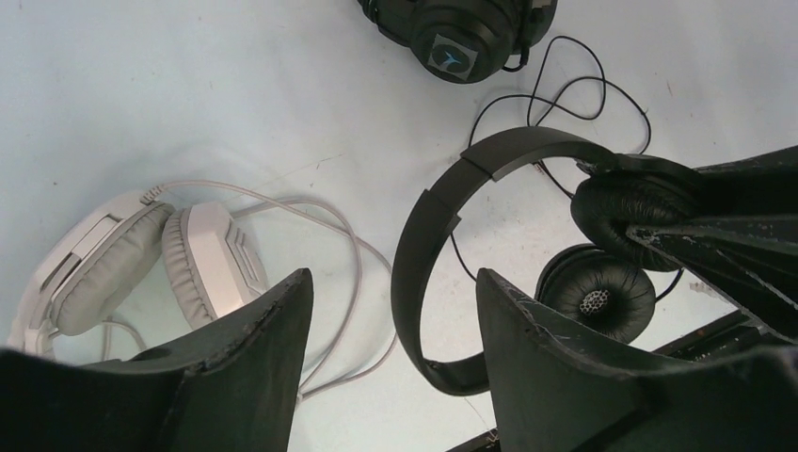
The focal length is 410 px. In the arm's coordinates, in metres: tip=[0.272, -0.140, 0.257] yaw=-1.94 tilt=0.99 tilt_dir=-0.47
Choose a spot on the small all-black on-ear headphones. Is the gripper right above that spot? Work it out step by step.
Small all-black on-ear headphones: pixel (641, 190)
Going straight down, the gripper lands at: (358, 271)
Offset right in the picture ≈ 0.115 m
Offset up in the picture ≈ 0.037 m
Picture right, in the arm's axes = (cos(yaw), sin(yaw)) = (cos(-1.94), sin(-1.94)) = (-0.361, -0.933)
Picture up, in the arm's axes = (-sin(yaw), cos(yaw)) = (0.933, -0.361)
Move = offset right × picture right + offset up × picture up = 0.115 × (-0.361, -0.933) + 0.037 × (0.933, -0.361) = (-0.007, -0.121) m
New position = tip + move = (0.272, -0.140) + (-0.007, -0.121) = (0.265, -0.261) m
Distance to move = √((-0.007)² + (-0.121)²) = 0.121 m
Lined up (within 0.02 m)? 0.121 ≥ 0.02, so no
